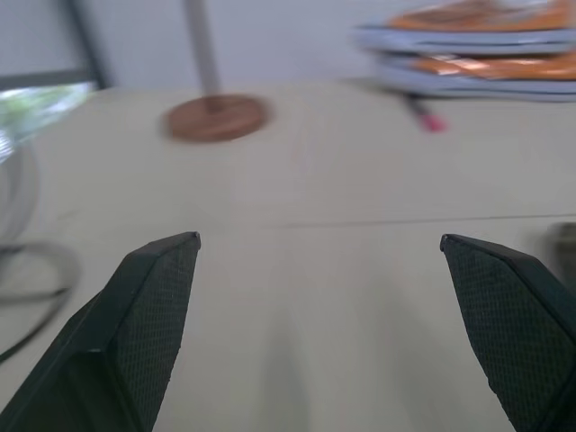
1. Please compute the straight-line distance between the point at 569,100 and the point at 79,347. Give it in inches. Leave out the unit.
22.3
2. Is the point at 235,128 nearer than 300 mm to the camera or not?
No.
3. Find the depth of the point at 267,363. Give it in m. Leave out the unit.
0.178
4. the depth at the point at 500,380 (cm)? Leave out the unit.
7.4
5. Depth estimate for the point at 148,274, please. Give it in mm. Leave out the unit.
69
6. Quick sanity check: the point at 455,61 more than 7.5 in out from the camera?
Yes.
